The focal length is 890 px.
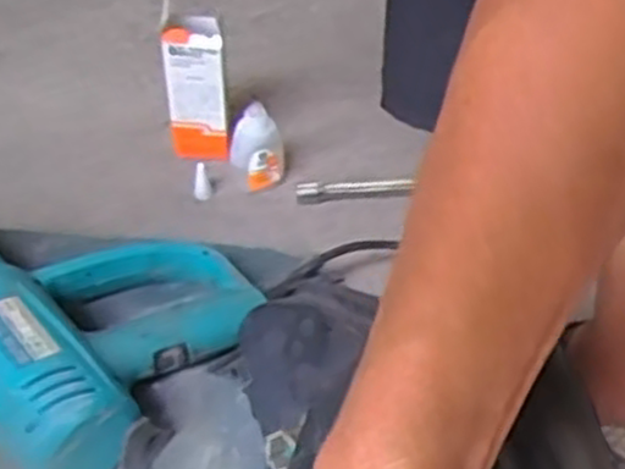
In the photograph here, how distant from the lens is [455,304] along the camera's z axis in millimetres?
233

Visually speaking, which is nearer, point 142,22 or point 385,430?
point 385,430

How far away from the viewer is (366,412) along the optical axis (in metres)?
0.23

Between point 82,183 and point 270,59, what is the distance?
0.737 ft

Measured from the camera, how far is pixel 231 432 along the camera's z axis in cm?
55.9

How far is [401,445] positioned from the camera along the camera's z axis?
21.7 centimetres

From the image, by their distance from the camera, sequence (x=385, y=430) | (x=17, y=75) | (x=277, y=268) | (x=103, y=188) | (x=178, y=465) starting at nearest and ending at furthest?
(x=385, y=430), (x=178, y=465), (x=277, y=268), (x=103, y=188), (x=17, y=75)

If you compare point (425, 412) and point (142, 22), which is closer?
point (425, 412)

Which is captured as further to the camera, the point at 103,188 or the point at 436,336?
the point at 103,188

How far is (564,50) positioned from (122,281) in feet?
1.39

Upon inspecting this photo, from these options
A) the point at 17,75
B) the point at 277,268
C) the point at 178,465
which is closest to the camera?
the point at 178,465

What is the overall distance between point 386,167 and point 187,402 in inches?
11.45

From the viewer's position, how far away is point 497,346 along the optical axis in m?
0.23

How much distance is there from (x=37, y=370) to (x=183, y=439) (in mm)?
106

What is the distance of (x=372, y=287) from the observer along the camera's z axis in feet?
2.31

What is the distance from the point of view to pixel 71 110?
808 mm

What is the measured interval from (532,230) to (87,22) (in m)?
0.73

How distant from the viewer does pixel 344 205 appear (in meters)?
0.74

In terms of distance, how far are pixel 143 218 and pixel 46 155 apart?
104 mm

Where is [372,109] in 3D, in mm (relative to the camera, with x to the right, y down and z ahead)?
(55, -114, 809)

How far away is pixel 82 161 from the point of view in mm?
760

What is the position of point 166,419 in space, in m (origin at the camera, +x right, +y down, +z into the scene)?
(-0.093, 0.119, 0.575)

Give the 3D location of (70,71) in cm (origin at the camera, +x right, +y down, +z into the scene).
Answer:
(-22.2, -15.0, 84.0)
